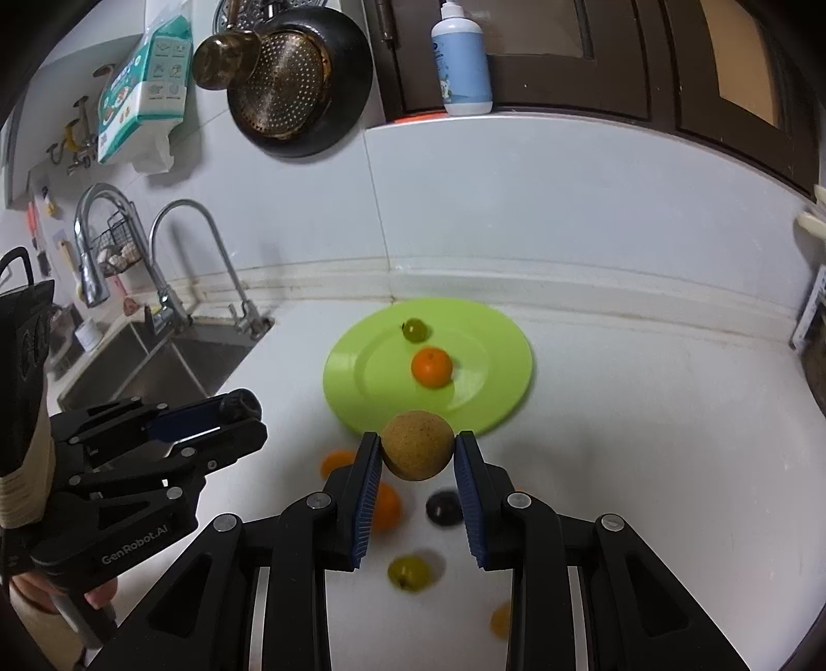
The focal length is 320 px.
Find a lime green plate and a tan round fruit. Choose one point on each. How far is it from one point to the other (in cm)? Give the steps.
Lime green plate: pixel (371, 385), depth ≈ 32.6 cm
Tan round fruit: pixel (417, 441), depth ≈ 11.0 cm
Difference in the image plane ≈ 4.8 cm
Depth difference = 32.6 - 11.0 = 21.6 cm
Total distance = √(difference in the image plane² + depth difference²) = √(4.8² + 21.6²) = 22.1 cm
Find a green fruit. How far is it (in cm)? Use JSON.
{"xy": [408, 572], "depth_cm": 16.7}
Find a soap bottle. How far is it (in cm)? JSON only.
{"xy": [469, 89], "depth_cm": 25.8}
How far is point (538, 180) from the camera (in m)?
0.30
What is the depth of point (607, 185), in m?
0.28
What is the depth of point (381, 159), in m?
0.34
